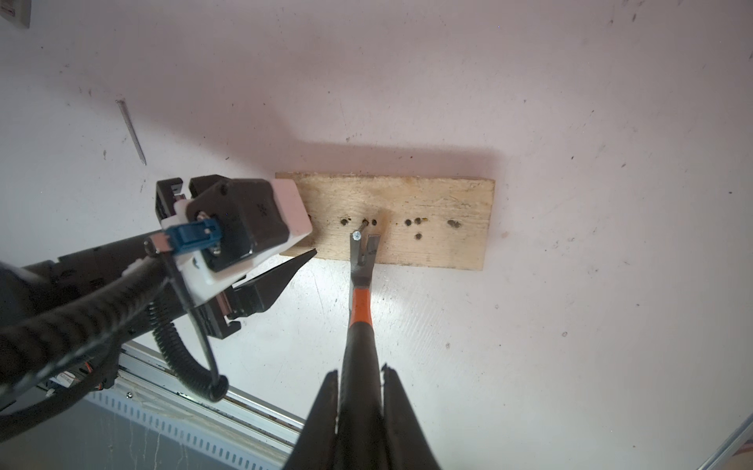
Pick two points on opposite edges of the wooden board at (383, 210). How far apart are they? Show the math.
True size ≈ 7.8 cm
Edge pixels: (382, 263), (385, 176)
Size in pixels = sqrt((385 - 382)^2 + (263 - 176)^2) = 87 px
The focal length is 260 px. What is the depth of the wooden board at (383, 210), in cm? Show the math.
Depth = focal length * true size / size in pixels = 260 * 7.8 / 87 = 23.3 cm
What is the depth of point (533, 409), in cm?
31.6
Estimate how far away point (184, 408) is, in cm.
39.2
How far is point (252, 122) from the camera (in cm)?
28.3
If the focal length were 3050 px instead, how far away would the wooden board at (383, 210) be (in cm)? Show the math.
Depth = focal length * true size / size in pixels = 3050 * 7.8 / 87 = 273.4 cm
